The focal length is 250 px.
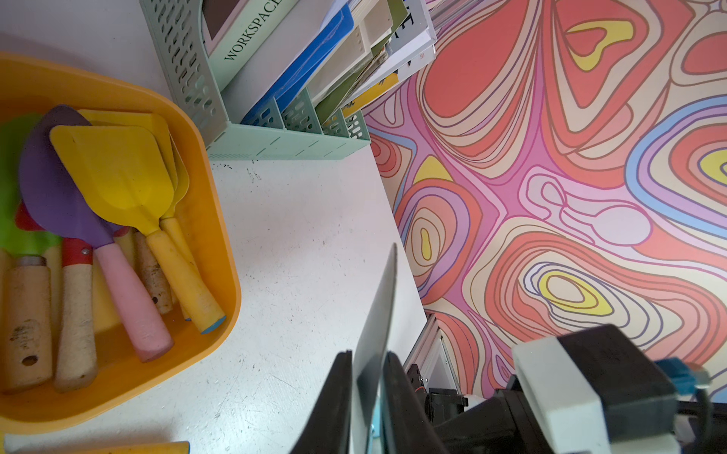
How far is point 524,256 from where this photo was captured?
2.126 feet

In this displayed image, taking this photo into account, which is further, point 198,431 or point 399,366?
point 198,431

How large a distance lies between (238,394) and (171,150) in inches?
10.58

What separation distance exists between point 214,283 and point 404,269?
1.720 ft

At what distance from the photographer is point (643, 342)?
0.565m

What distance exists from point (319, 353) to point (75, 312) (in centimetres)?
29.3

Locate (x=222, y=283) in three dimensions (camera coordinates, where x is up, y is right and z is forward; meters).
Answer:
(-0.060, -0.153, 0.273)

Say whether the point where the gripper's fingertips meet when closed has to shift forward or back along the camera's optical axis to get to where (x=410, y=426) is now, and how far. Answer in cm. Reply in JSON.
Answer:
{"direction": "back", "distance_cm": 3.4}

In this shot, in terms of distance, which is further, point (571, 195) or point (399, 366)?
point (571, 195)

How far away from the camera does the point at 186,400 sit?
0.262 metres

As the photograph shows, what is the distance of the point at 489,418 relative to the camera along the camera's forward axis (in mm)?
164

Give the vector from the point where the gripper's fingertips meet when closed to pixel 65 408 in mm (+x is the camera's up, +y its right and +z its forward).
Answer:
(-65, -199, 74)

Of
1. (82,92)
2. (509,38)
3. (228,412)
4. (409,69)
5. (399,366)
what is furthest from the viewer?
(509,38)

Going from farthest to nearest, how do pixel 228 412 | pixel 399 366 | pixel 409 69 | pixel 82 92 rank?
pixel 409 69 → pixel 228 412 → pixel 82 92 → pixel 399 366

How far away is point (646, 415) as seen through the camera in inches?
3.77

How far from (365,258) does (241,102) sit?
1.220 feet

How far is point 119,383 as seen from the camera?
0.197m

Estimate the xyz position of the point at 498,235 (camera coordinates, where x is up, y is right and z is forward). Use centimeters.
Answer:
(-3.2, 35.4, 67.0)

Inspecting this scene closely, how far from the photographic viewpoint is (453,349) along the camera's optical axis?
0.803 metres

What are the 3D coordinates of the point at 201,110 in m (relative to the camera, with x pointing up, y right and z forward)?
(0.124, -0.192, 0.299)

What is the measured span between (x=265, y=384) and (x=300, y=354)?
64 mm

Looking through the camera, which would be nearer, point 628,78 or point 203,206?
point 203,206

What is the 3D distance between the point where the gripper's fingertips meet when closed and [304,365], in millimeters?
337

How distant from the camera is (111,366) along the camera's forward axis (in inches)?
8.60

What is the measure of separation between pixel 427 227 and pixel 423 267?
123 millimetres

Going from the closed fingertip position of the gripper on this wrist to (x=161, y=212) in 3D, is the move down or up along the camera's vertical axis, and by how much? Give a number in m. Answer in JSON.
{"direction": "up", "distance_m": 0.061}

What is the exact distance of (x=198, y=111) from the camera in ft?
0.987
